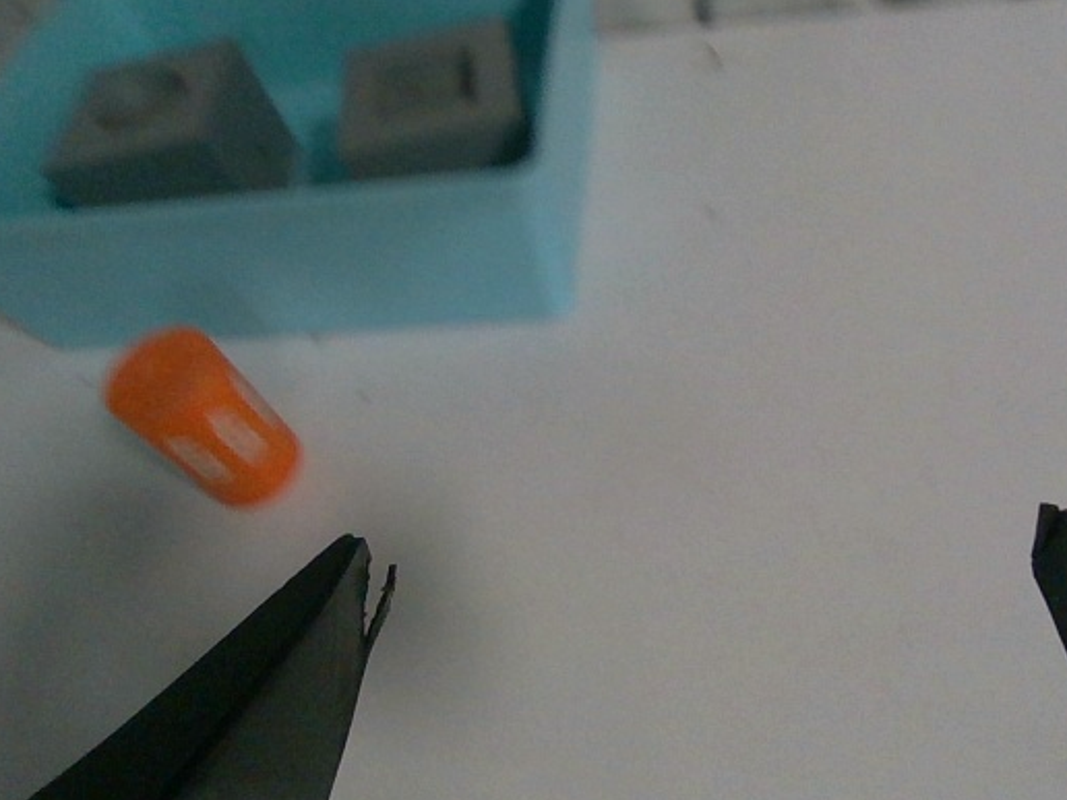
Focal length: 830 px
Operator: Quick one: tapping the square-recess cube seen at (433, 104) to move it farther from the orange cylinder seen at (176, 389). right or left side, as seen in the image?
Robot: left
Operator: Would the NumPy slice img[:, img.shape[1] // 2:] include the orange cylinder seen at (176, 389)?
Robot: no
